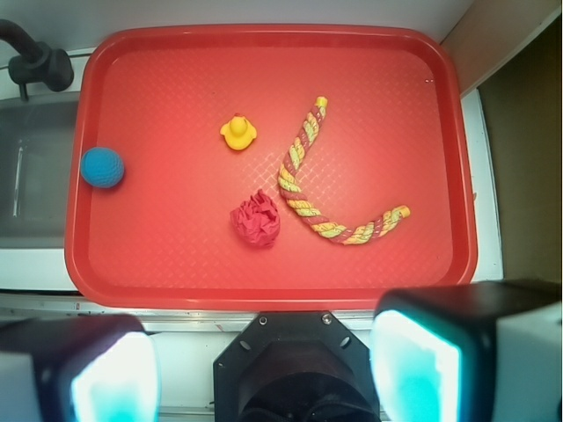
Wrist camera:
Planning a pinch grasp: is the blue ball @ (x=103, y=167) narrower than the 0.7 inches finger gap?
no

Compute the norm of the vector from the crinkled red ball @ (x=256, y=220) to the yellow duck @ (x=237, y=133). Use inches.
around 3.6 inches

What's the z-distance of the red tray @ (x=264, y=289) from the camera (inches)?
around 11.0 inches

